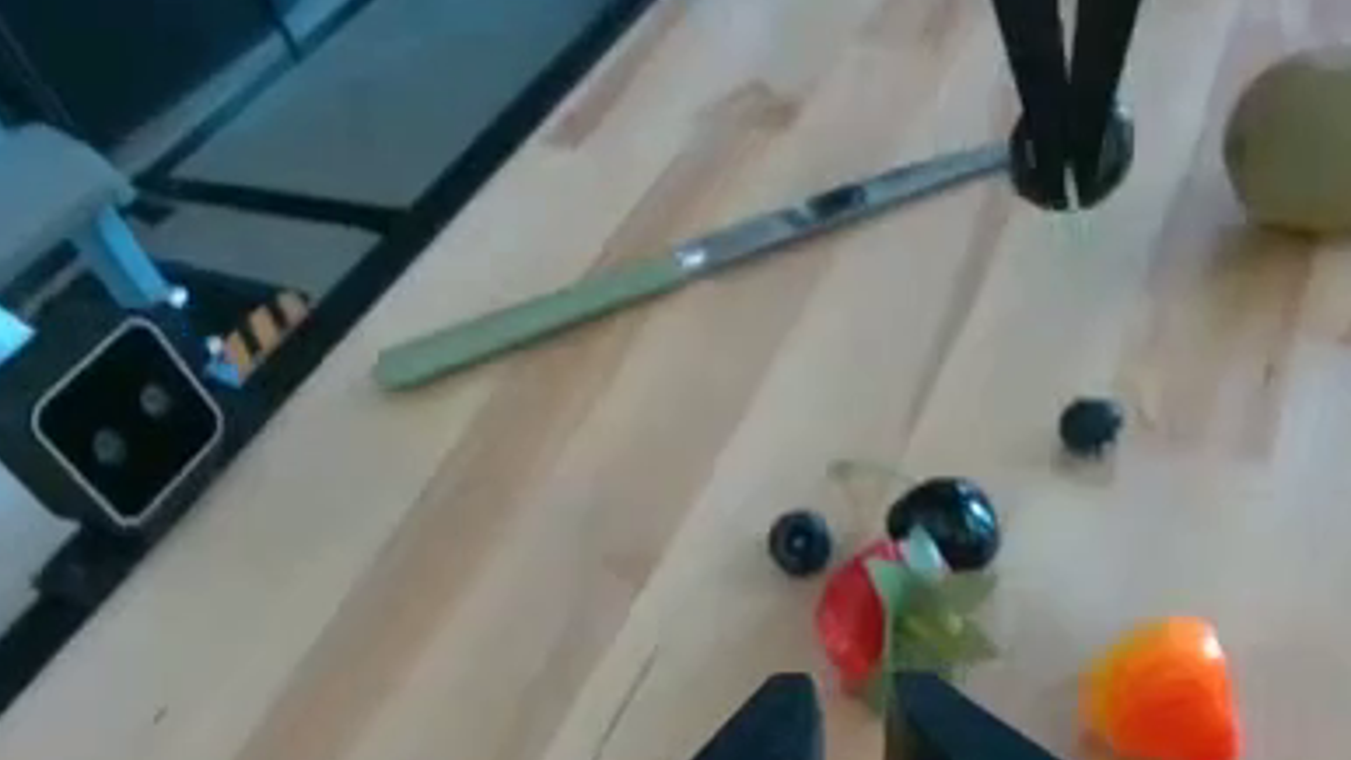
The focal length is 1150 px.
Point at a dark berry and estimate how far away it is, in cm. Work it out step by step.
Position in the image: (946, 506)
Endpoints: (904, 497), (998, 544)
Span in the image = √((998 − 904)² + (544 − 497)²) = 105 px
True span ≈ 2.3 cm
Distance = focal length × true span ÷ span in the image = 1150 × 2.3 ÷ 105 = 25.2 cm
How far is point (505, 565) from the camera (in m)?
0.290
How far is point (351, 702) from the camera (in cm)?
27.0
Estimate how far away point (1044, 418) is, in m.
0.297
